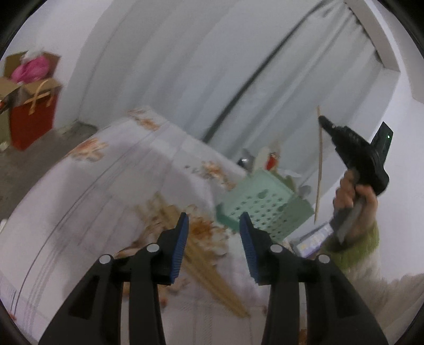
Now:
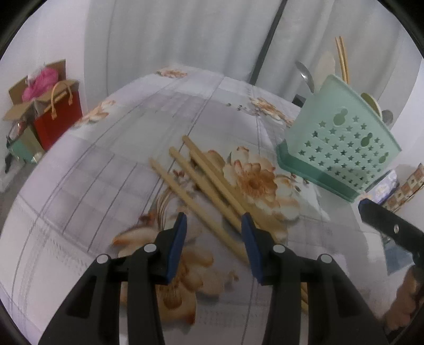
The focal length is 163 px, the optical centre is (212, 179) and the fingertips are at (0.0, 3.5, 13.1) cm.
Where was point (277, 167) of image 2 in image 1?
[214, 221]
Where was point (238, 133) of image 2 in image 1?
[191, 193]
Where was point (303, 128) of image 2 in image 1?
[235, 198]
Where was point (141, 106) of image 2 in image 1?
[126, 156]
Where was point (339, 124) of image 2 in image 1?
[261, 198]
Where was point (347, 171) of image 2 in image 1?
[266, 227]
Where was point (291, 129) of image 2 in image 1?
[228, 196]
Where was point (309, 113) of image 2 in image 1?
[241, 189]
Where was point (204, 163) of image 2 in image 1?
[169, 213]
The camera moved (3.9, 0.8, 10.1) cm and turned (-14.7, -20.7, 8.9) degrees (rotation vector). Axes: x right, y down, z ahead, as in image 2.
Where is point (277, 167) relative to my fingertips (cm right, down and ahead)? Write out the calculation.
Same point in image 1: (214, 221)
Lens distortion: small
Corrected for the turn = (214, 221) rotated by (14.7, 20.7, -8.9) degrees = (279, 174)
Shift in y = 174 − 167 = 7 px, too small to triangulate
Depth by eye ≈ 21.1 cm
Right of the camera ≈ 8.9 cm
Down from the camera ≈ -1.7 cm
Offset = (right, down, depth) − fingertips = (8.9, -1.7, 21.1) − (0.0, 3.5, 13.1) = (8.9, -5.2, 8.0) cm
Between the fingers? no
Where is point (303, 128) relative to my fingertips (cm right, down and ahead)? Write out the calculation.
Same point in image 1: (235, 198)
Lens distortion: too large to triangulate
Depth by eye ≈ 17.3 cm
Right of the camera ≈ 11.4 cm
Down from the camera ≈ -6.4 cm
Offset = (right, down, depth) − fingertips = (11.4, -6.4, 17.3) − (0.0, 3.5, 13.1) = (11.4, -9.9, 4.2) cm
Between the fingers? no
